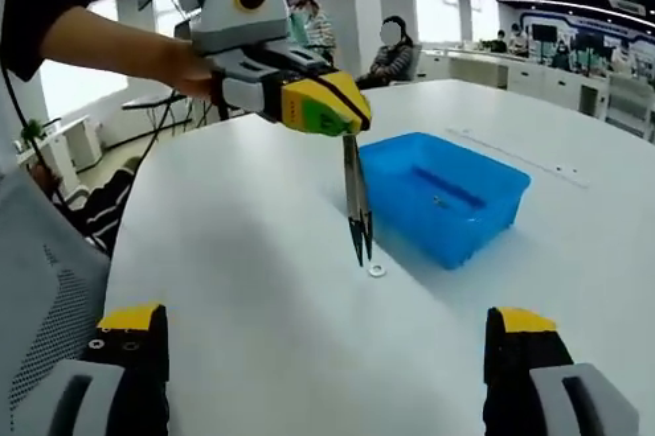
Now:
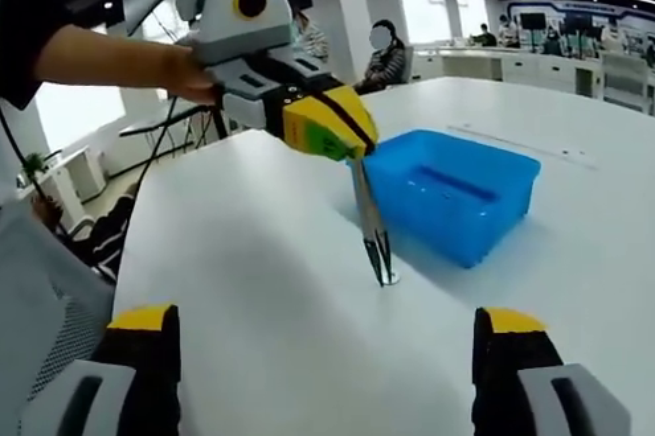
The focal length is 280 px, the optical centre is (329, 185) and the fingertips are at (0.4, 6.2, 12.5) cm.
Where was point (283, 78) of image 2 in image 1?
[281, 65]
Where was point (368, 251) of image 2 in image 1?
[352, 231]
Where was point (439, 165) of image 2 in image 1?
[434, 169]
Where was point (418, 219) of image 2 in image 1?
[407, 218]
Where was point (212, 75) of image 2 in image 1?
[212, 63]
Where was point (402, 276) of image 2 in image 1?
[387, 271]
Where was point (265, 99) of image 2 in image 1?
[264, 82]
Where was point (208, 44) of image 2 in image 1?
[209, 33]
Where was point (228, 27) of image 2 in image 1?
[228, 18]
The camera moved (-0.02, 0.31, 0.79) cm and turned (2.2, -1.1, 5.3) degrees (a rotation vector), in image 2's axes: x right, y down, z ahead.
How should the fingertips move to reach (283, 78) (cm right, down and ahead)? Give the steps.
Same point in image 1: (281, 65)
Lens distortion: small
Corrected for the turn = (281, 65) rotated by (-2.2, 1.1, -5.3) degrees = (277, 82)
Shift in x = 277 − 283 = -6 px, too small to triangulate
Depth by eye ≈ 18.9 cm
Right of the camera ≈ -3.3 cm
Down from the camera ≈ -7.7 cm
From the fingertips = (right, down, depth) − fingertips = (-3.3, -7.7, 18.9) − (0.4, 6.2, 12.5) = (-3.7, -13.9, 6.4) cm
If I closed now, would that point be between the fingertips? no
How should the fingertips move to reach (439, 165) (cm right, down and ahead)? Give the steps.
Same point in image 1: (434, 169)
Lens distortion: small
Corrected for the turn = (434, 169) rotated by (-2.2, 1.1, -5.3) degrees = (438, 170)
Shift in y = 170 − 165 = 5 px, too small to triangulate
Depth by eye ≈ 32.1 cm
Right of the camera ≈ 13.4 cm
Down from the camera ≈ -2.4 cm
From the fingertips = (right, down, depth) − fingertips = (13.4, -2.4, 32.1) − (0.4, 6.2, 12.5) = (13.0, -8.6, 19.6) cm
If I closed now, would that point be between the fingertips? no
